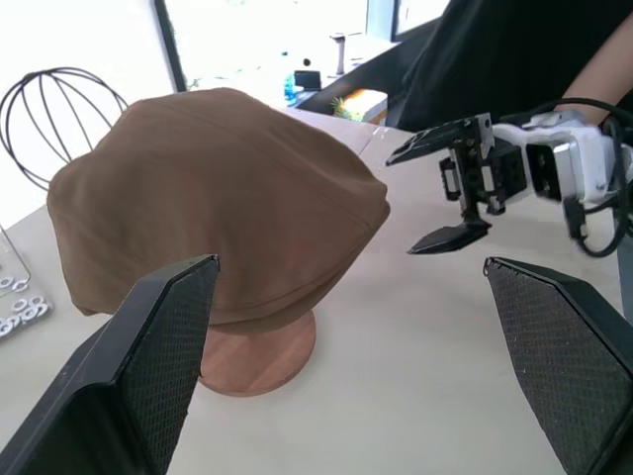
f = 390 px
Camera distance of the cap at column 214, row 197, in cm? Leave out the unit.
23.9
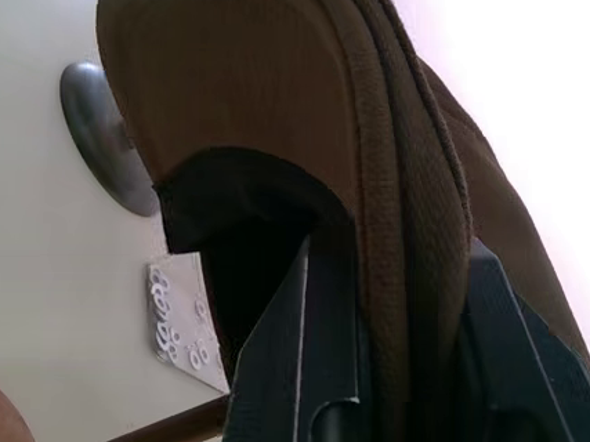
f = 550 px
Camera distance of the spot at column 474, row 316, in cm? Leave out the unit.
6.2
